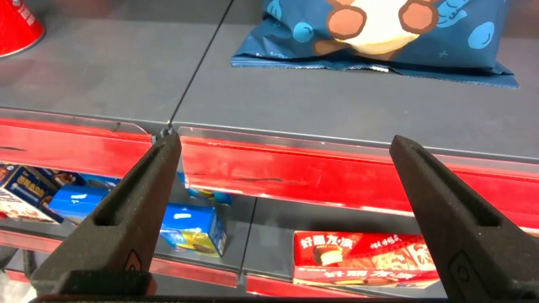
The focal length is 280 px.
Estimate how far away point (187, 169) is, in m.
0.207
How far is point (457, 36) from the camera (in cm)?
17.9
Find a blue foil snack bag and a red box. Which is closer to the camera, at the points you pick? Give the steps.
Blue foil snack bag: pixel (419, 38), depth ≈ 18.3 cm
Red box: pixel (341, 259), depth ≈ 43.4 cm
Comparison: 18.3 < 43.4
Answer: blue foil snack bag
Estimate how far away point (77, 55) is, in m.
0.257
